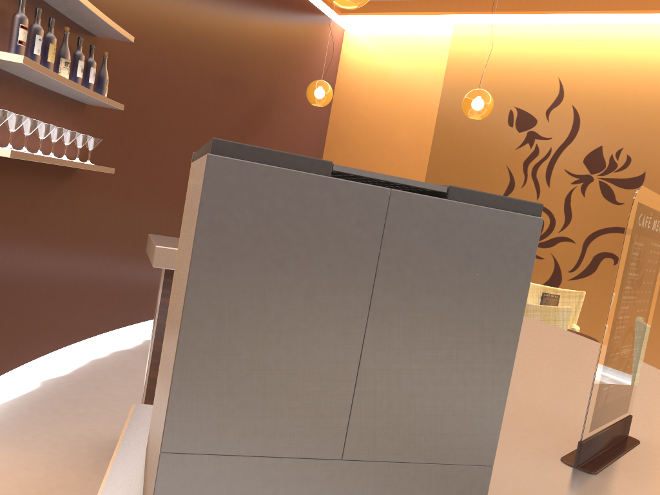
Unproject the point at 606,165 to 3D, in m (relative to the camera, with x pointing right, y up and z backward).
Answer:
(2.99, 0.89, -6.18)

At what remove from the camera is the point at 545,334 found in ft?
6.57

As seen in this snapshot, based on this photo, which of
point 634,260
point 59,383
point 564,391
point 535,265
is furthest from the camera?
point 535,265

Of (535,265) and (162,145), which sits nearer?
(162,145)

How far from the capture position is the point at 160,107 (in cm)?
477

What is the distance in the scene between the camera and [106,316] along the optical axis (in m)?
4.56

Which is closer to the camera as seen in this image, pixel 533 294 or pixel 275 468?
pixel 275 468

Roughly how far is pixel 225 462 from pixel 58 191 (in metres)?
3.66

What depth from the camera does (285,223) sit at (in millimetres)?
403

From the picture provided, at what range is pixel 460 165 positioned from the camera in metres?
6.94

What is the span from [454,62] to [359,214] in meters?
7.12

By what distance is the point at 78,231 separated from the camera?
156 inches

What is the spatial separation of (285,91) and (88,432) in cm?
476

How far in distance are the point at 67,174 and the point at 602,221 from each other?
527 centimetres

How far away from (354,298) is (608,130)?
21.7ft

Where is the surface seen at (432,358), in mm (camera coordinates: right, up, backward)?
(81, -87, -449)

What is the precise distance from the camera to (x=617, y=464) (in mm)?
865

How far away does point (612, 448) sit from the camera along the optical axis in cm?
93

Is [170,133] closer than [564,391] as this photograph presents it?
No

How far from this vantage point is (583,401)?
3.92 ft

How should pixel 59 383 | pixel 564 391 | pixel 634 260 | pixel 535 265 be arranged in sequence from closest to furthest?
pixel 634 260, pixel 564 391, pixel 59 383, pixel 535 265

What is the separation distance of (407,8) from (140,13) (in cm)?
366

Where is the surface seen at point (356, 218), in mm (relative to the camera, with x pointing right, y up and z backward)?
(19, 21, -418)
